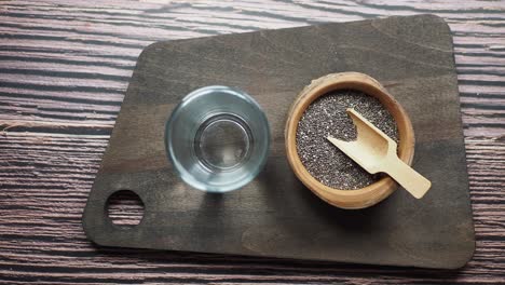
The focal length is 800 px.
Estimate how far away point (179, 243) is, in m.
0.644
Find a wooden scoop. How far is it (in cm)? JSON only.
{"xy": [380, 155], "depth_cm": 60.5}
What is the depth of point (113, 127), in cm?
65.3
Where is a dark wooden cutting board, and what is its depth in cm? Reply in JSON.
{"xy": [277, 187], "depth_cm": 64.1}
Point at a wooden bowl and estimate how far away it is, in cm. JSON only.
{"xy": [389, 104], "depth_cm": 60.7}
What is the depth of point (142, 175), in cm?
64.8
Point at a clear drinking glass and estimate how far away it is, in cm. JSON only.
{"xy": [217, 138], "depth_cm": 64.5}
